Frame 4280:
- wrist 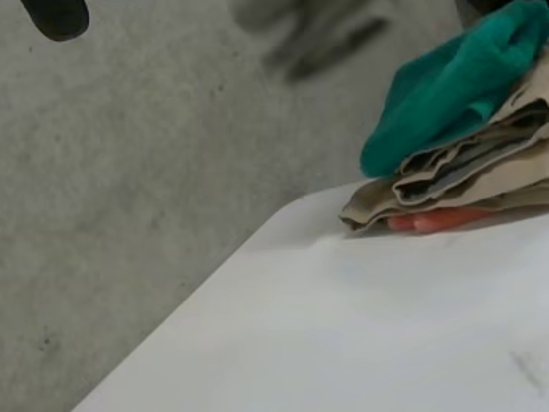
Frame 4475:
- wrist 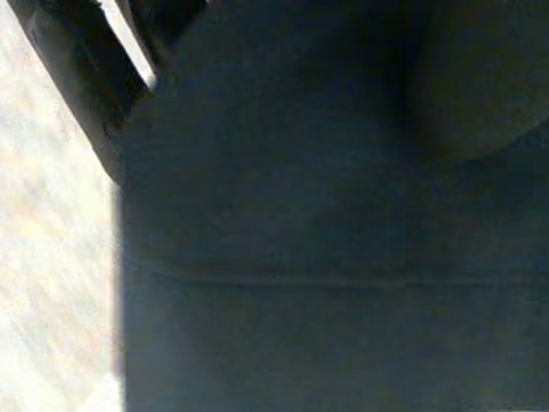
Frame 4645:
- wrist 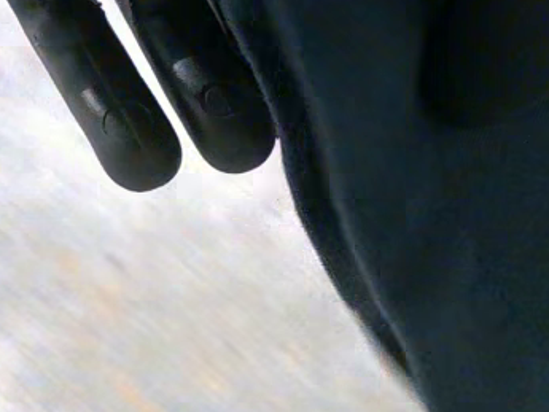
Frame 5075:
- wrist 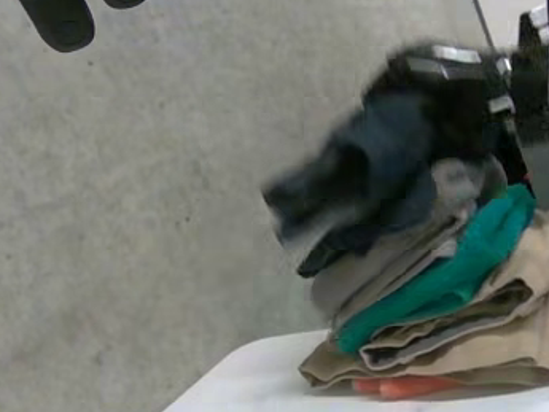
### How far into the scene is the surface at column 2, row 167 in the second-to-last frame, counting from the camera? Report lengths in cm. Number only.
73.7

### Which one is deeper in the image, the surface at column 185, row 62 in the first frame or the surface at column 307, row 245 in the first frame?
surface at column 185, row 62 in the first frame

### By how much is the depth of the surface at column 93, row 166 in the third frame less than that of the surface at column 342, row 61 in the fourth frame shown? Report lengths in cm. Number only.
78.0

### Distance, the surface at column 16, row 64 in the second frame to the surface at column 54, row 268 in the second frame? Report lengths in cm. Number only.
18.7

